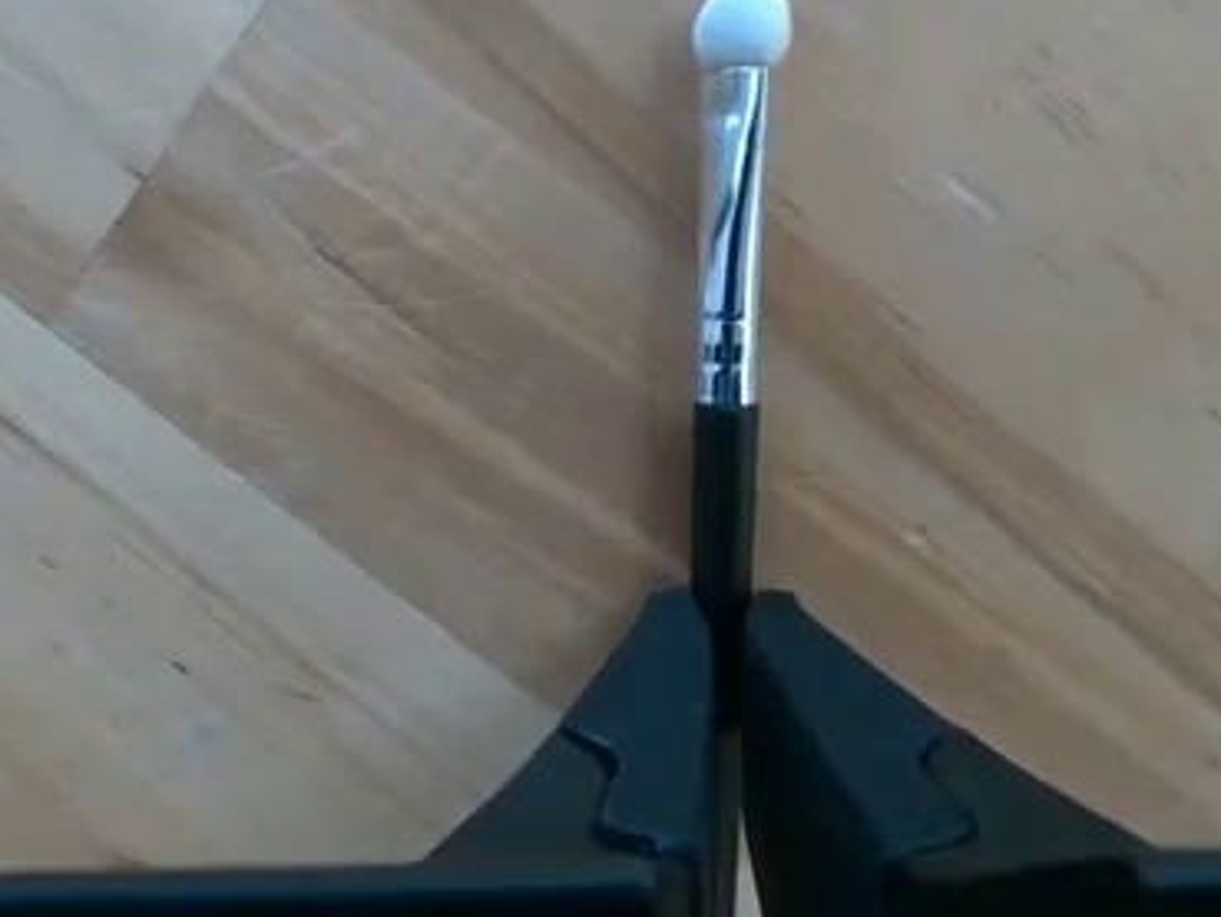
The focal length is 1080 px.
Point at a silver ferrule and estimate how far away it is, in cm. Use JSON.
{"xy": [736, 87], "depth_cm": 8.9}
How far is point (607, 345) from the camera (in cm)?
9.7
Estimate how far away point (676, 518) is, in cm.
10.0
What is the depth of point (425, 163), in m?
0.093
